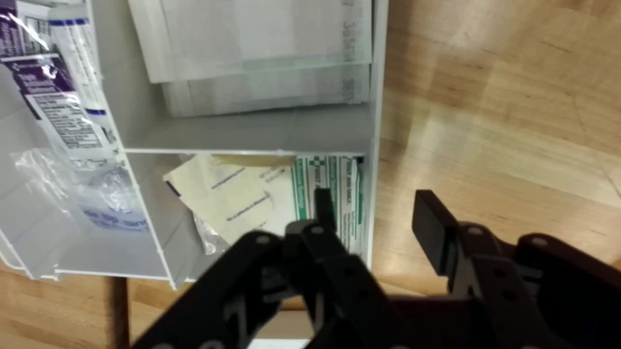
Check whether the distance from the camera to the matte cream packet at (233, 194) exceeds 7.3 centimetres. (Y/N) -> Y.
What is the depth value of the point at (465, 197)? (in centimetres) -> About 20.3 centimetres.
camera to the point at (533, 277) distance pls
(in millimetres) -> About 113 millimetres.
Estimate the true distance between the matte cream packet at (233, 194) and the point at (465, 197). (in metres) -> About 0.130 metres.
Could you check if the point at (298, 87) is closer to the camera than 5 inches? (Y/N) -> N.
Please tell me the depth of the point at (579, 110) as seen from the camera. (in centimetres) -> About 16.9 centimetres.
